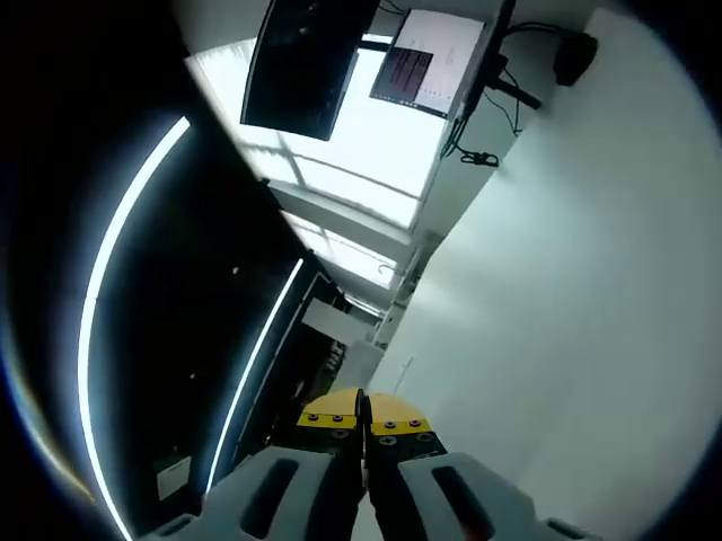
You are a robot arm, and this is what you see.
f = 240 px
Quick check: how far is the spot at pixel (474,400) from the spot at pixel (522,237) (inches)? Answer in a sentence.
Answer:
The segment joining the spot at pixel (474,400) and the spot at pixel (522,237) has a length of 6.7 inches.
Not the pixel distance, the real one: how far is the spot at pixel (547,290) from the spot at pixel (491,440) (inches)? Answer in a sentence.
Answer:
Measured point to point, the spot at pixel (547,290) and the spot at pixel (491,440) are 4.3 inches apart.
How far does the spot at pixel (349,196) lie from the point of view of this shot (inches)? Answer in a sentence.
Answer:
Seen from the camera, the spot at pixel (349,196) lies at a depth of 82.4 inches.
